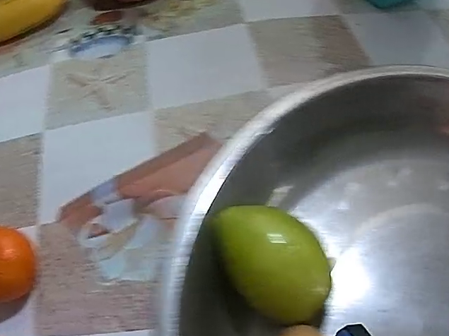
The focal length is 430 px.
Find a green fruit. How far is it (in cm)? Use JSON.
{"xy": [273, 264], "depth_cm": 15.3}
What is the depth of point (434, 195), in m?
0.182
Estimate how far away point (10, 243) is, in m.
0.194
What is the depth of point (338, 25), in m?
0.248
